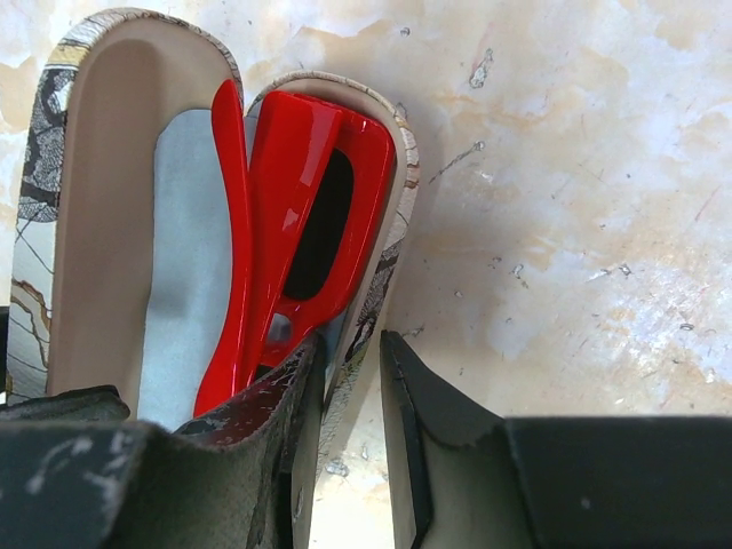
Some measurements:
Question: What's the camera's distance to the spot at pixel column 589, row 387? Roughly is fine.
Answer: Close to 5 inches.

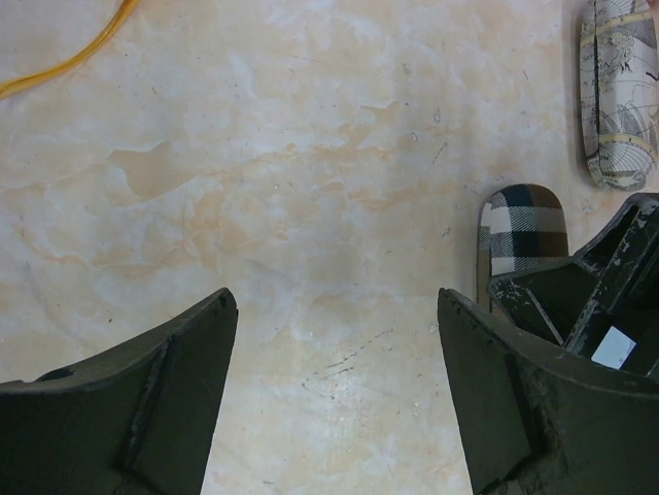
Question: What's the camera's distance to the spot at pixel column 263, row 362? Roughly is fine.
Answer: Close to 9 inches.

